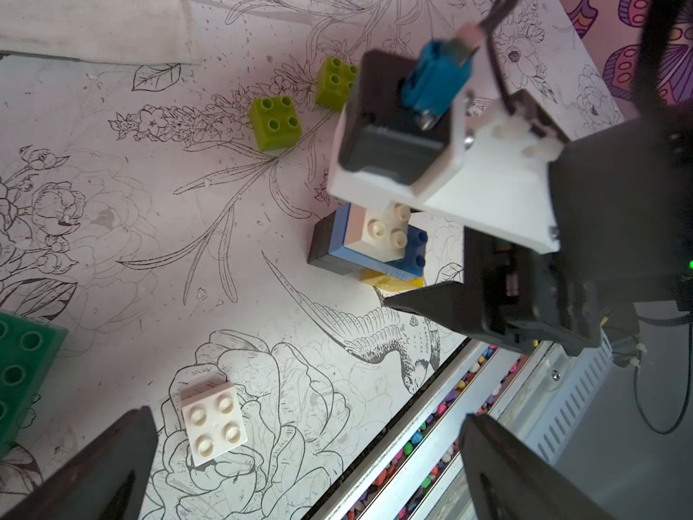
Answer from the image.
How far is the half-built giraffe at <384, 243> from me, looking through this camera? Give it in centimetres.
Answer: About 19.5 centimetres.
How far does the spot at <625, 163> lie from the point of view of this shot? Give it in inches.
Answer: About 5.3 inches.
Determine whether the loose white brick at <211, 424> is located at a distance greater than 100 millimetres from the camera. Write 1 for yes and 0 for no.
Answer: 1
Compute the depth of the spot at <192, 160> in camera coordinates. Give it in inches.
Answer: About 8.7 inches.
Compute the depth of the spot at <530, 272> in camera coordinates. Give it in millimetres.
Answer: About 145 millimetres.
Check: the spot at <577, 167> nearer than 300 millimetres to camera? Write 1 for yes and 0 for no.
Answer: 1
